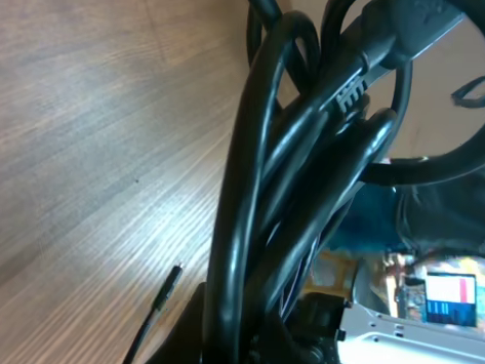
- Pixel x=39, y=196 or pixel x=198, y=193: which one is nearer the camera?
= pixel x=39, y=196
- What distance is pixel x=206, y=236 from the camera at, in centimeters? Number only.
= 45.4
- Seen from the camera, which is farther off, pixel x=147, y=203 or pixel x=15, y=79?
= pixel x=147, y=203
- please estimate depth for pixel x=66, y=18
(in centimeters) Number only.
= 28.1
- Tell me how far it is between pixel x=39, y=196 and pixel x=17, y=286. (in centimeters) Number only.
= 7.0
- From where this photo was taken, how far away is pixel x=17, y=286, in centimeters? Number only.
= 24.5
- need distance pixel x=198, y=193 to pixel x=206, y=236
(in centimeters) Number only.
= 6.2
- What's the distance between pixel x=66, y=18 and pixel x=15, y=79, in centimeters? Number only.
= 7.5
